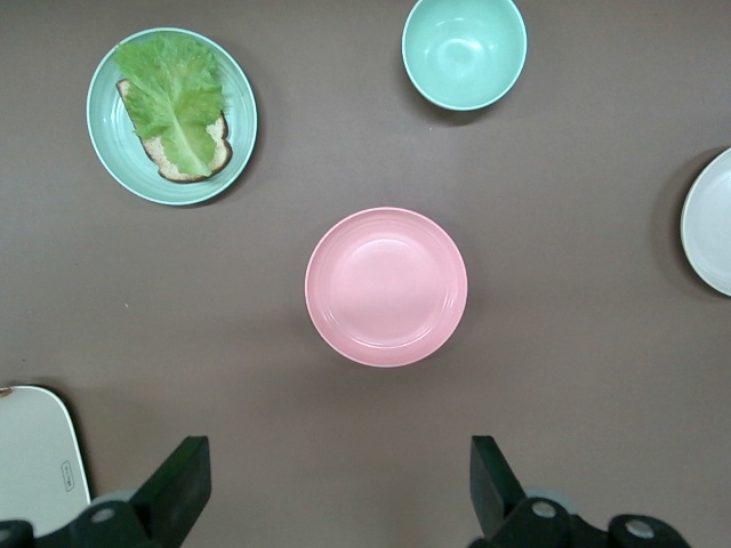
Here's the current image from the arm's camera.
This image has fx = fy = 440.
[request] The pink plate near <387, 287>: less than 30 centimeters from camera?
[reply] no
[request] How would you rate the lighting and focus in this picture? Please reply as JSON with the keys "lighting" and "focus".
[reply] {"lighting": "soft and even", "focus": "mostly sharp"}
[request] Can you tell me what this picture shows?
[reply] It's a view from above of a grey-brown surface with several dishes on it, including one holding bread topped with lettuce, and dark gripper fingers along the bottom edge.
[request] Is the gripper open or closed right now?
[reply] The gripper is open, with a wide gap between its two fingers.
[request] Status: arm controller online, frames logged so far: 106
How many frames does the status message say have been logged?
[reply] The status message says 106 frames have been logged.
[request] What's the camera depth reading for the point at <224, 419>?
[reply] Somewhere near 59.1 centimeters.
